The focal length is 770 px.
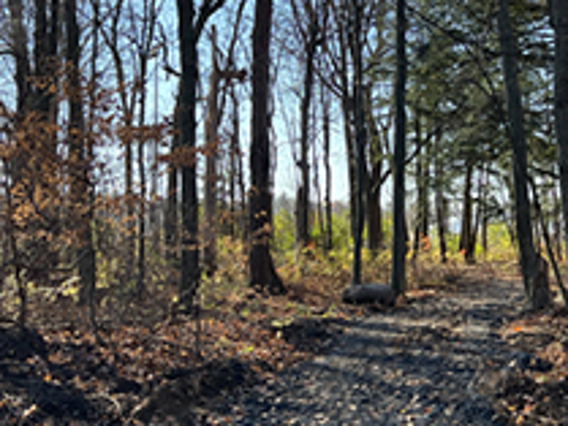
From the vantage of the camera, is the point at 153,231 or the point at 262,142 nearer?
the point at 153,231

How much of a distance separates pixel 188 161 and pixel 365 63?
7924mm

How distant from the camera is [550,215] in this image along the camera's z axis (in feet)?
27.5

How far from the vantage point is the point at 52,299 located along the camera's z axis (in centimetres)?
620

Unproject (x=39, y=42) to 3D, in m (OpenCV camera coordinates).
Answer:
(-3.18, -2.26, 10.19)

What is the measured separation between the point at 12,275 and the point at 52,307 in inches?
16.5

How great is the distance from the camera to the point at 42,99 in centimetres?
734

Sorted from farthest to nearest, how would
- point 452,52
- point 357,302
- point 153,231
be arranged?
point 452,52, point 357,302, point 153,231

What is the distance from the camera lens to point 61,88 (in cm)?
600

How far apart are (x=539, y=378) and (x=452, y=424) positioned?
81 cm

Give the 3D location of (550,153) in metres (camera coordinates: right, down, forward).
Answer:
(4.62, -1.04, 13.00)

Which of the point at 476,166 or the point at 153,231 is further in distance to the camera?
the point at 476,166

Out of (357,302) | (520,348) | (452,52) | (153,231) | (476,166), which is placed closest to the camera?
(520,348)

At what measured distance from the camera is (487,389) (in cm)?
497

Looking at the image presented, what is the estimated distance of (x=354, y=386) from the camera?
18.3 ft

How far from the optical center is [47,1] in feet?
36.4

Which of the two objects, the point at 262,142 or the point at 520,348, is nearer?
the point at 520,348

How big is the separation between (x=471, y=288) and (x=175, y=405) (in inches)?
336

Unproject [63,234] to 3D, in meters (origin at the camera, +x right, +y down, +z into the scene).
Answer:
(-1.59, 0.14, 5.84)

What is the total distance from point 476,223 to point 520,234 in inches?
483

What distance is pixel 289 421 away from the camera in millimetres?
4728

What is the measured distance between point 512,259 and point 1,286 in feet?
48.6

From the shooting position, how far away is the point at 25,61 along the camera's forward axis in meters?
10.4
